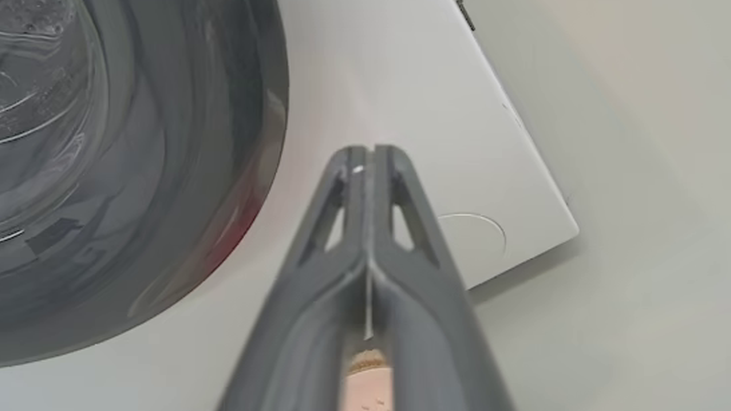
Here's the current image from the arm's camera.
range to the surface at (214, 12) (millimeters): 319
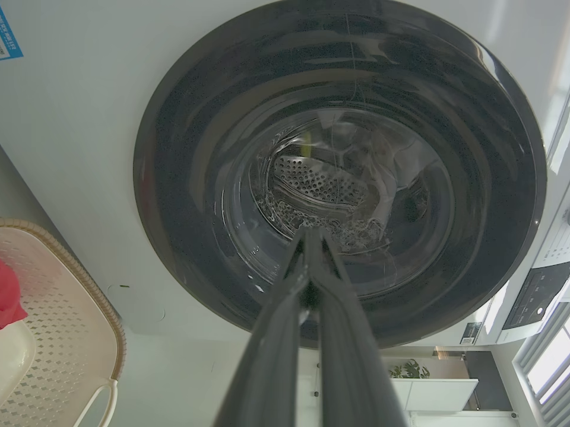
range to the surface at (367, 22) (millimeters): 259
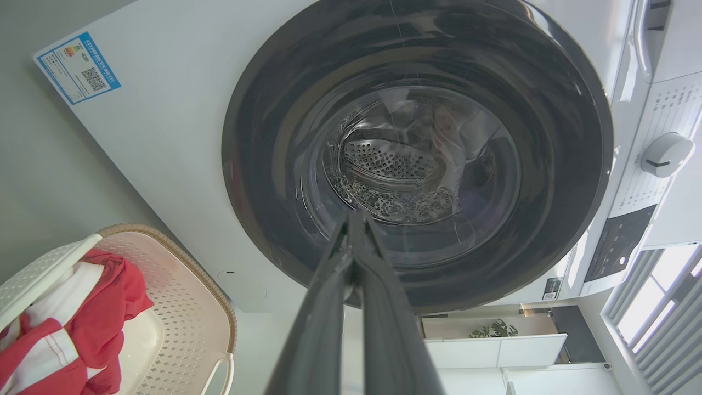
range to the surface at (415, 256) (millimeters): 470
